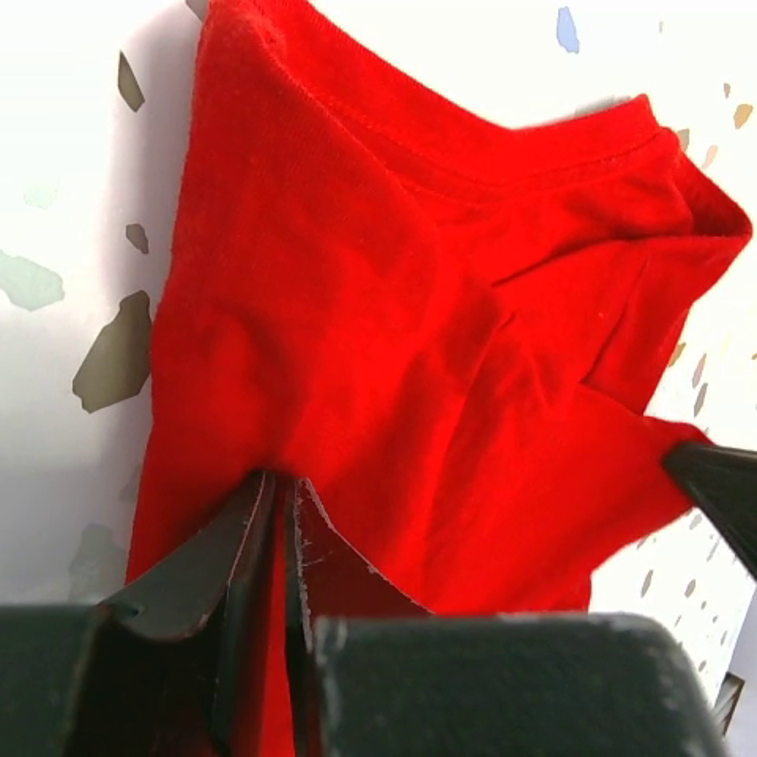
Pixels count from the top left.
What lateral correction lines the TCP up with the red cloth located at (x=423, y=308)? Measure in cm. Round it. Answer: Probably 4 cm right.
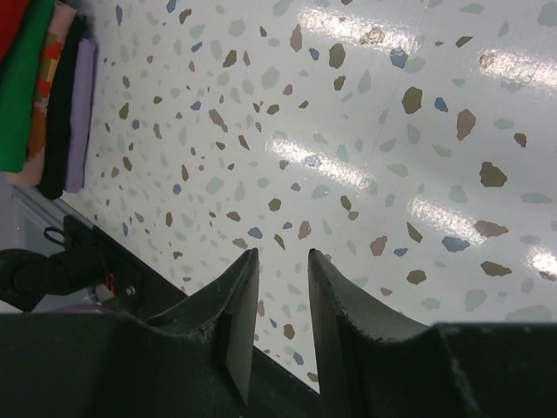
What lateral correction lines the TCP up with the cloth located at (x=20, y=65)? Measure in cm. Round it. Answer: Probably 29 cm left.
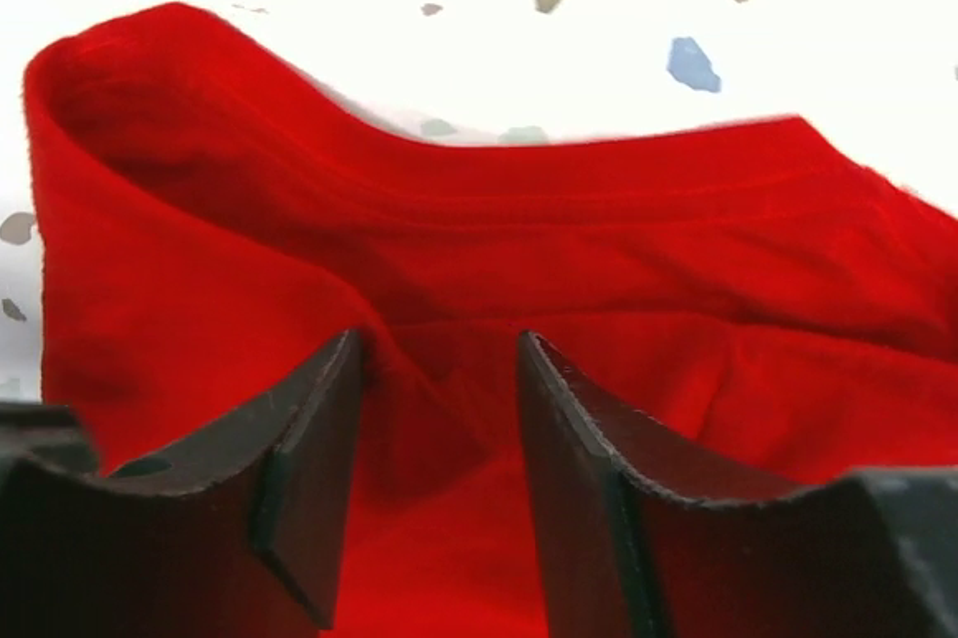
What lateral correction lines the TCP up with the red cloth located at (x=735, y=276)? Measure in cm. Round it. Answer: Probably 7 cm right.
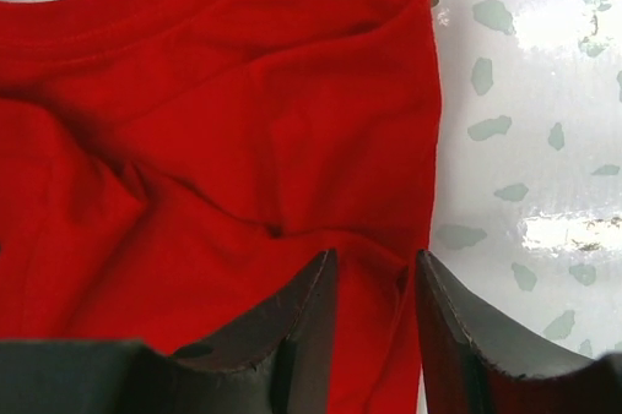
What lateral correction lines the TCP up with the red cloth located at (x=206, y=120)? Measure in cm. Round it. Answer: Probably 6 cm left.
